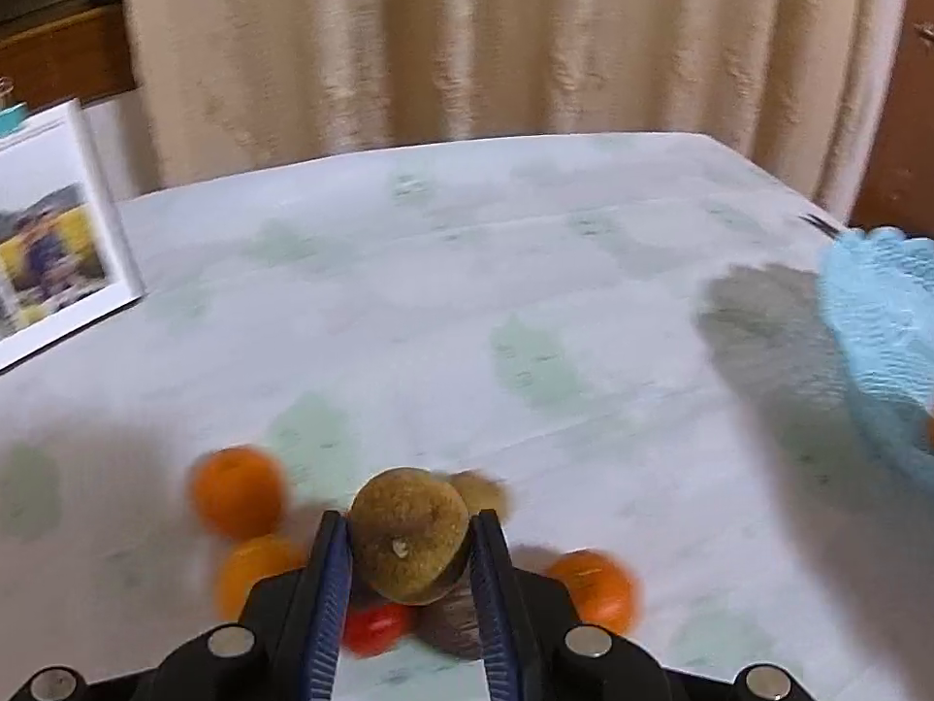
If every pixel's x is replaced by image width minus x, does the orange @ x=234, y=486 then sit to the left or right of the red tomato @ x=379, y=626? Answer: right
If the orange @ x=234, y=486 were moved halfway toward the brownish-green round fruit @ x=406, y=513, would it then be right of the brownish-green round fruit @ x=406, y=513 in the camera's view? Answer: no
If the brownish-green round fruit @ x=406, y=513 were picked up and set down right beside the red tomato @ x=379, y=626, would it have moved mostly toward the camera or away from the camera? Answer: away from the camera
